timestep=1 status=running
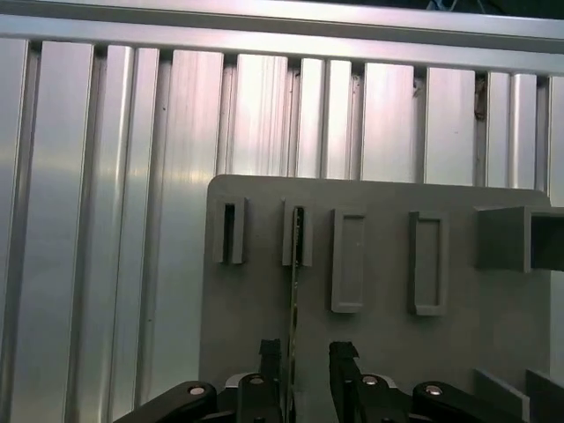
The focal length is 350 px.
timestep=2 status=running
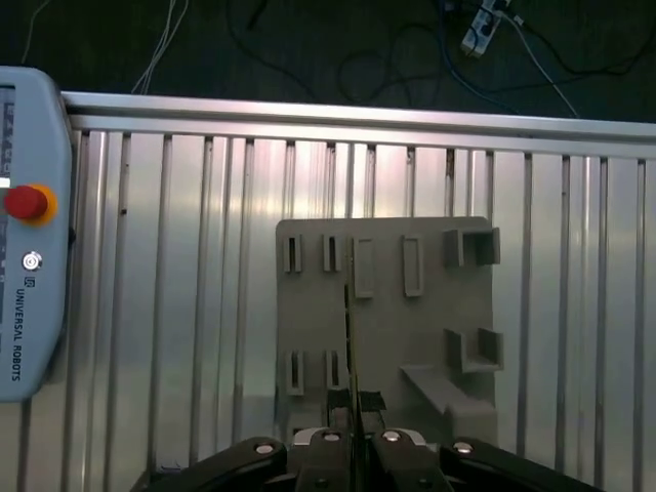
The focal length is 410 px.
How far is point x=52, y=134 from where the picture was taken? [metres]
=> roughly 0.356 meters
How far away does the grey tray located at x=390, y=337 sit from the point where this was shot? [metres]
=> roughly 0.385 meters
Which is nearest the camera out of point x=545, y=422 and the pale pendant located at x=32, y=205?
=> the pale pendant located at x=32, y=205
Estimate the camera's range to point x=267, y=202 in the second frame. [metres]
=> roughly 0.395 meters
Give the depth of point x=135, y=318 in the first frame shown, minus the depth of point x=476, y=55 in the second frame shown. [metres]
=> -1.042 meters
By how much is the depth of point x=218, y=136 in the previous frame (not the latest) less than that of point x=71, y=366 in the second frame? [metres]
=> 0.168 meters
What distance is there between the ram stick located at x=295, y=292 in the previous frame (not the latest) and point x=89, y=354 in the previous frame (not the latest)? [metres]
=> roughly 0.127 meters
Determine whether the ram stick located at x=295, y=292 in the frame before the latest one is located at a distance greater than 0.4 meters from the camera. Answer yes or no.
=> no
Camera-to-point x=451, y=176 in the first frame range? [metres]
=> roughly 0.214 meters
